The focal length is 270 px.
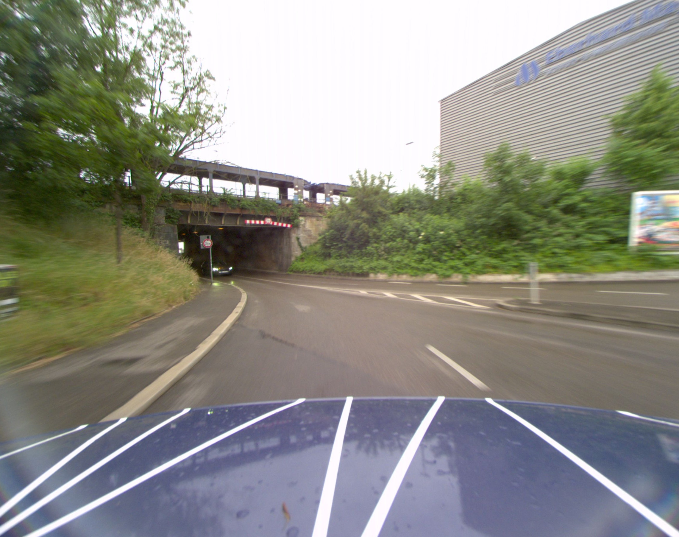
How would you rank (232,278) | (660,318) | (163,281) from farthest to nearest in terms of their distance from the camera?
1. (232,278)
2. (163,281)
3. (660,318)

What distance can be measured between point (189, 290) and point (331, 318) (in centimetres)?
734

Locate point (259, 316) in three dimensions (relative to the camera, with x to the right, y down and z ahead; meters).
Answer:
(-2.43, 1.43, 8.39)

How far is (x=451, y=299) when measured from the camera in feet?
32.2

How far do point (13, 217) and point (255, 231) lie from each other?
72.5ft

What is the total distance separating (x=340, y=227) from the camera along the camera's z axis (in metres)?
23.0

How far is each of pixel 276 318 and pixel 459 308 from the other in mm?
5500

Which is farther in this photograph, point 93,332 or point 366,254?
point 366,254

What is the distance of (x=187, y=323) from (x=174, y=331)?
33.7 inches

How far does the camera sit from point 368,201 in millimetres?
19273

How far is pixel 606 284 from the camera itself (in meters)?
11.2

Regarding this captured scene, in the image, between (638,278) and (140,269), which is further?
(638,278)

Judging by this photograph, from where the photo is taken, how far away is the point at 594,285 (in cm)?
1126

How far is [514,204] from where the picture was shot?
13360 mm

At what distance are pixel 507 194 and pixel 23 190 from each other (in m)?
20.2

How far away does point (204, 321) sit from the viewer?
7.19 m

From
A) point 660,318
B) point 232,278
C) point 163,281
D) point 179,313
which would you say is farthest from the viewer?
point 232,278

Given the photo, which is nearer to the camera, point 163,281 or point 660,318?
point 660,318

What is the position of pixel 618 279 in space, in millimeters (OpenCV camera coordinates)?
(12228, 483, 11376)

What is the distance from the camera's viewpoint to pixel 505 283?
13.0m

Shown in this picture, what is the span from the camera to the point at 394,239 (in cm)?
1898

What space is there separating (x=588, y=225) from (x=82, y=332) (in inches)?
780

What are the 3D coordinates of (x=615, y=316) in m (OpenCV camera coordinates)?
(6.19, 1.07, 5.84)
